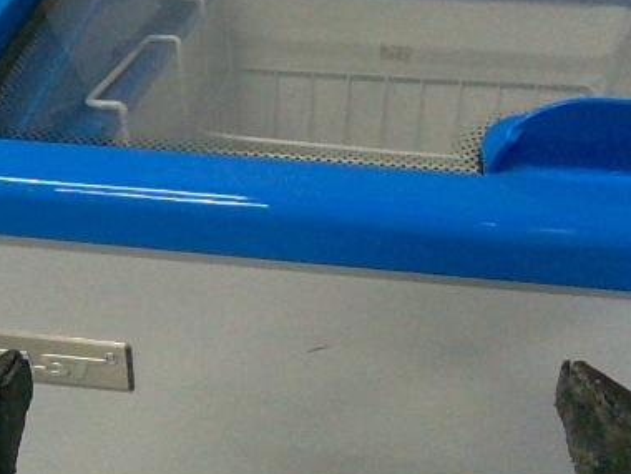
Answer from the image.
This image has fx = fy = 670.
> which way to nudge the arm for the blue lid handle at <618, 138>, left or right
Format: JSON
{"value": "right"}
> Is the gripper lined up with the fridge at <251, 208> to within 2 in? Format: JSON
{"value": true}
> From the fingertips, how far forward (along the gripper axis) is the blue lid handle at <618, 138>, in inches? Format: JSON
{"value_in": 5.2}
> Tell me the along-axis distance from the gripper's tips to the fridge at <251, 208>. Give it in inches. Format: JSON
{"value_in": 4.4}
